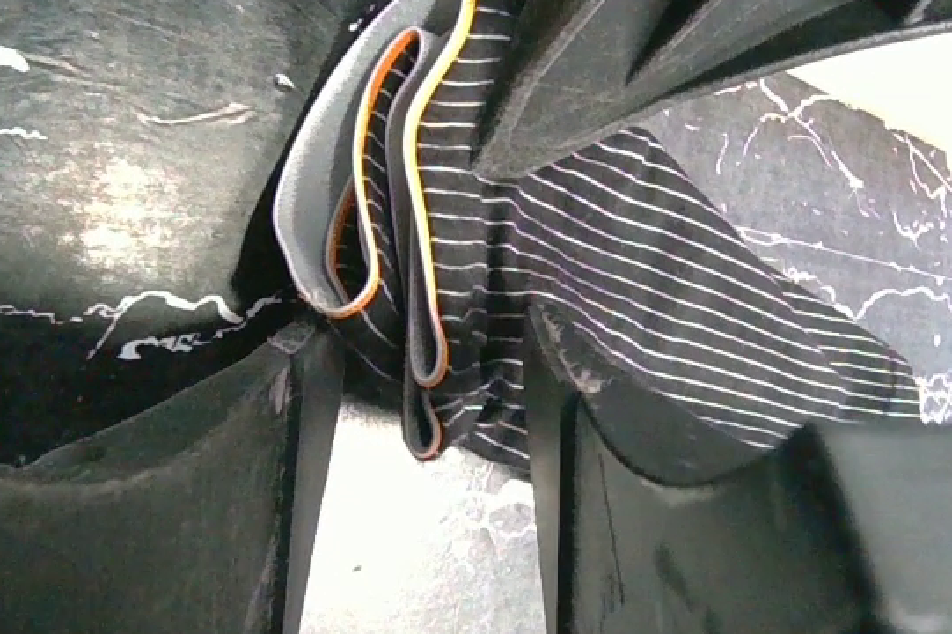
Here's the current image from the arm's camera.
**Question:** What's the range from the camera to the black striped underwear at (426, 247)? (in cm)
**Answer:** Roughly 14.0 cm.

